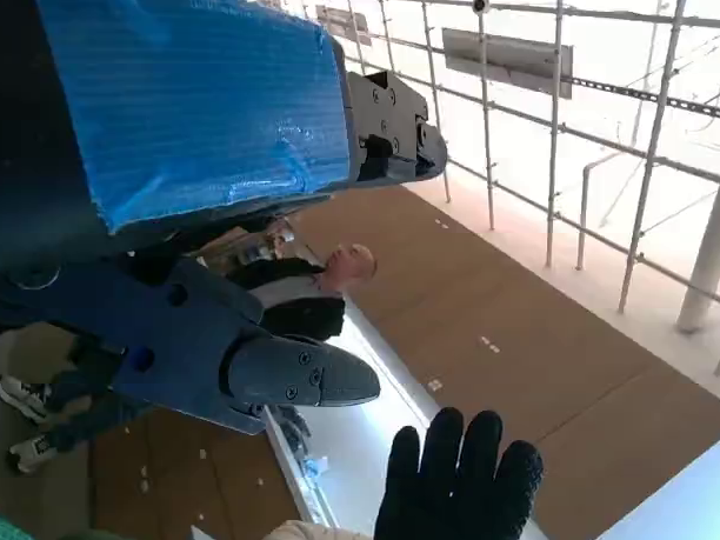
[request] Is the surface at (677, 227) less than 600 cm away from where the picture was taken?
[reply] yes
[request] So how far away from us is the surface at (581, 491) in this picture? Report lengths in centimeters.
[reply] 158.0 cm
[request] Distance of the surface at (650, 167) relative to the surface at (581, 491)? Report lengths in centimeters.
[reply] 159.2 cm
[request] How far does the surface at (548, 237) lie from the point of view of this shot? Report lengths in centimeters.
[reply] 298.7 cm
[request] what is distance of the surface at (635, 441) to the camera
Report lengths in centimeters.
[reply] 165.8 cm
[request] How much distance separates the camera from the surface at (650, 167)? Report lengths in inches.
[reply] 89.3 in
